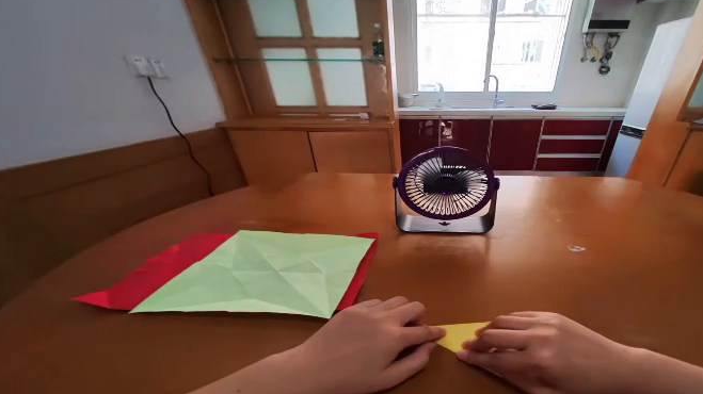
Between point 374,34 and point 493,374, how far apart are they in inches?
75.50

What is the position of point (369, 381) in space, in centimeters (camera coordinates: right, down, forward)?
(1.1, 17.5, 22.3)

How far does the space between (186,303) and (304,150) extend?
1579 mm

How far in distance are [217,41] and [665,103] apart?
2.267 metres

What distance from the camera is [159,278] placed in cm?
48.5

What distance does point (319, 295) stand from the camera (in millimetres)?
386

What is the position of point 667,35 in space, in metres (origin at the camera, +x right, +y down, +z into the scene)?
(2.168, -1.502, 2.149)

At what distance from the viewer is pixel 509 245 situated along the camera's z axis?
1.775 ft

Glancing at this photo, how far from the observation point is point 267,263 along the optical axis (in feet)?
1.595

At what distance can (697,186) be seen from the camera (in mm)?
1415

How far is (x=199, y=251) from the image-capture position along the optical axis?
1.813 ft

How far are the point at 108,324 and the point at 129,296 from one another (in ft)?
0.160

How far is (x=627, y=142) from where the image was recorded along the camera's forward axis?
2165 mm

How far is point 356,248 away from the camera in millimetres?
494

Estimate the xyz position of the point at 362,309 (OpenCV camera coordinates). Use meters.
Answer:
(0.008, 0.128, 0.282)

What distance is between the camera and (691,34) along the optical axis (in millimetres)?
1471

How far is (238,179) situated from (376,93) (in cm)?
98.5
